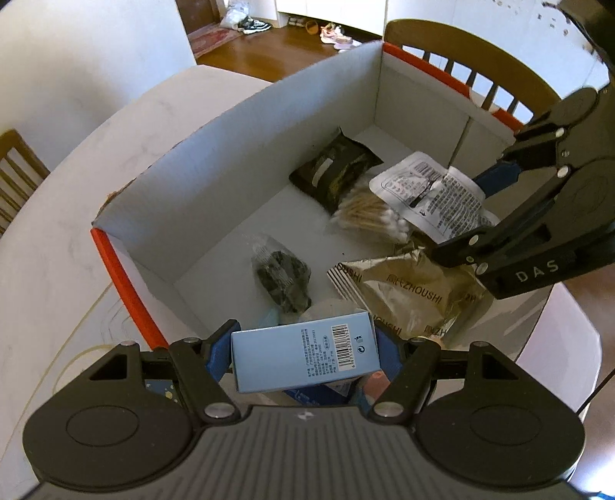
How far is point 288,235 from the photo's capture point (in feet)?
0.817

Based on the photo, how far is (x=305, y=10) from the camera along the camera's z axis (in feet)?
5.251

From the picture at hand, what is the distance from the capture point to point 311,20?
171.2cm

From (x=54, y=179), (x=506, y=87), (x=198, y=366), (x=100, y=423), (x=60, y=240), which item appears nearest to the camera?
(x=100, y=423)

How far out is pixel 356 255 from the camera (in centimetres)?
23.6

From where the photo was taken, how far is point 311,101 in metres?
0.205

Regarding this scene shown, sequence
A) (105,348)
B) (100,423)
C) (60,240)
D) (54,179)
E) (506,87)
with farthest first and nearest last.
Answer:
(506,87) > (54,179) > (60,240) > (105,348) > (100,423)

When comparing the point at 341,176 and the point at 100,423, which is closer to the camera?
the point at 100,423

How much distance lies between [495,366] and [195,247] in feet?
0.726

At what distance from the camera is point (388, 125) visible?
0.893 ft

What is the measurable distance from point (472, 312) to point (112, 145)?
472mm

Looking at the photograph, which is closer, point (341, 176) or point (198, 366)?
point (198, 366)

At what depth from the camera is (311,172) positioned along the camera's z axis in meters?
0.247

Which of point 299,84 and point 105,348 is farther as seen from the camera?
point 105,348

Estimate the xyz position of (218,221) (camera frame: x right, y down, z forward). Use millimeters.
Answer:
(-67, -35, 232)

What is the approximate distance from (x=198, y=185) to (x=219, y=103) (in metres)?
0.218

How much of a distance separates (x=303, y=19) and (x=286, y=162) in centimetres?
242.4

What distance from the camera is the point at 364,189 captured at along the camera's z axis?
0.760 feet

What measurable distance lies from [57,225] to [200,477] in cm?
40.2

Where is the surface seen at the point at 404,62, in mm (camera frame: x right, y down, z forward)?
(89, -173, 197)

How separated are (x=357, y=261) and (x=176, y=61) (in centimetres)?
117.0

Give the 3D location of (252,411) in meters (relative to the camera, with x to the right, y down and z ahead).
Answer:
(-0.011, 0.034, 0.062)

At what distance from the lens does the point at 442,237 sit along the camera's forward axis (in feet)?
0.601
